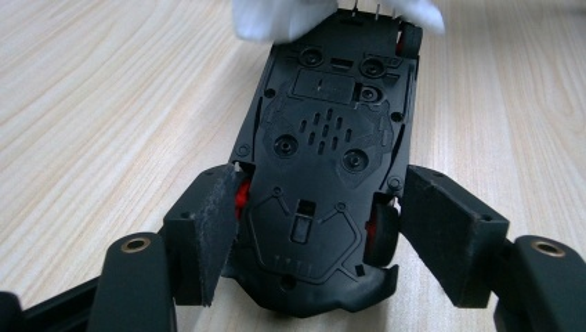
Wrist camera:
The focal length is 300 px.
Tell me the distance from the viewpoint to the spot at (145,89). 0.179 m.
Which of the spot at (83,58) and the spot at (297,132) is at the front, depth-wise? The spot at (297,132).
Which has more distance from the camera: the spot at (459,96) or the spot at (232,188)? The spot at (459,96).
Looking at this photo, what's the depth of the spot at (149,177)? 0.143 m.
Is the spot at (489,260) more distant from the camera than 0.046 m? Yes.
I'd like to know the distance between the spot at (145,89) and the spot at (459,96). 0.189 m.
